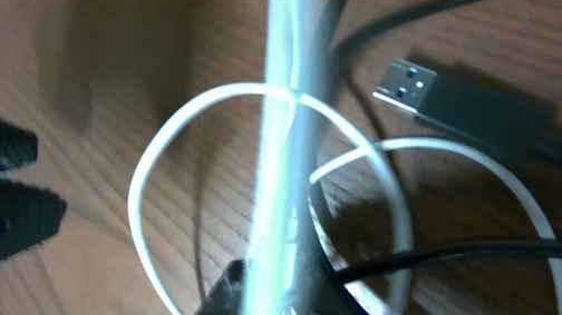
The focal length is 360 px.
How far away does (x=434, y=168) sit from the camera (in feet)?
0.342

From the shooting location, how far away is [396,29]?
0.109m

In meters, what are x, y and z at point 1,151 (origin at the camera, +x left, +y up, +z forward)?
(0.124, 0.003, 0.153)

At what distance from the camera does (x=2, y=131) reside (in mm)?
151

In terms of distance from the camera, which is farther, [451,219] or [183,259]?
[183,259]

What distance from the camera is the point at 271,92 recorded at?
0.126 m

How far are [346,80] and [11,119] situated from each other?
20.8 centimetres

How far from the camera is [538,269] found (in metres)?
0.093

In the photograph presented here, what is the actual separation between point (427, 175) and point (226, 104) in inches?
2.94

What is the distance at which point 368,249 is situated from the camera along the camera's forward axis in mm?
112

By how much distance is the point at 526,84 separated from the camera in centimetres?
9.5

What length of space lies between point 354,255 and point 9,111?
0.222m

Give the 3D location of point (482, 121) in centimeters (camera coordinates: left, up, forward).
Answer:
(-4.9, 0.9, 9.1)

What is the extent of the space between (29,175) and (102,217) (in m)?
0.069

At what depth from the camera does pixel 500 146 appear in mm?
89

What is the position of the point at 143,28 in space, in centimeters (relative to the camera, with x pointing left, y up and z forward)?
(6.1, 5.7, 15.8)

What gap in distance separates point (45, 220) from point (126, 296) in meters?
0.075

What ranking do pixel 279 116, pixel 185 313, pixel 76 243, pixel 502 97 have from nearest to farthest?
pixel 502 97 → pixel 279 116 → pixel 185 313 → pixel 76 243

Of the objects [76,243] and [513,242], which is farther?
[76,243]

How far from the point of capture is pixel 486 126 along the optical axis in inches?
3.56

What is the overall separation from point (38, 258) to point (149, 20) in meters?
0.151

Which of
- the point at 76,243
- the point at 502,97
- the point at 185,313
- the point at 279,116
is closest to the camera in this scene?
the point at 502,97

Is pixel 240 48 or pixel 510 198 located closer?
pixel 510 198
